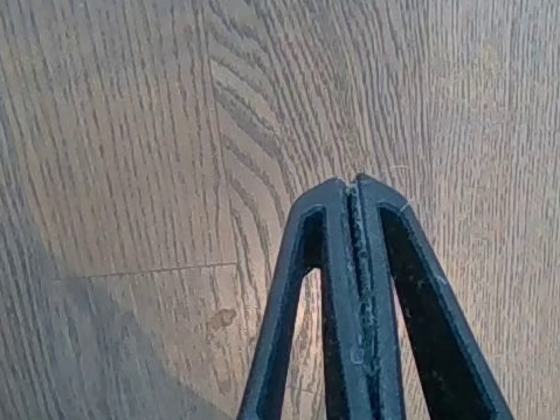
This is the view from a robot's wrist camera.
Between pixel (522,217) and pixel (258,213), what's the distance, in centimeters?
16.5 cm
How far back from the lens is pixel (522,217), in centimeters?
47.1 cm
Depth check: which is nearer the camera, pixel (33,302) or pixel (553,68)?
Pixel (553,68)
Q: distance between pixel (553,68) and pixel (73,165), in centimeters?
29.4 cm
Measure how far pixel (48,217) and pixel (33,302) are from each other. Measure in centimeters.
6.5 cm
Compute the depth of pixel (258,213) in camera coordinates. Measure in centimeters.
47.6 cm
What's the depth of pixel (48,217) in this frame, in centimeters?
48.1 cm
